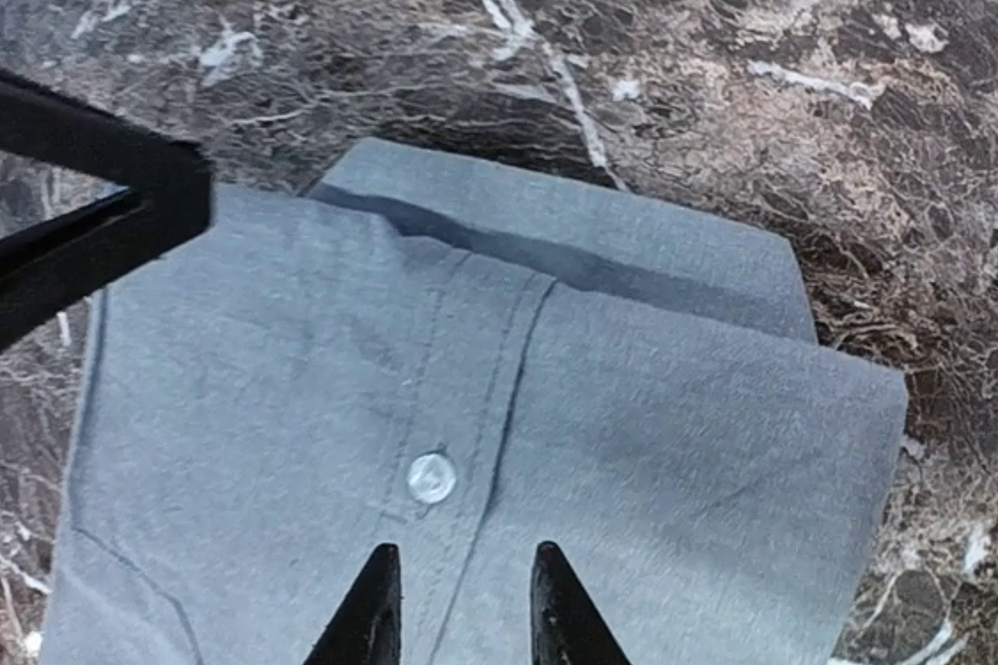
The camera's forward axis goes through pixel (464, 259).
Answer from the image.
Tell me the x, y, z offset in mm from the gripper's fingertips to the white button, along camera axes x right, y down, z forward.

(-8, 1, 45)

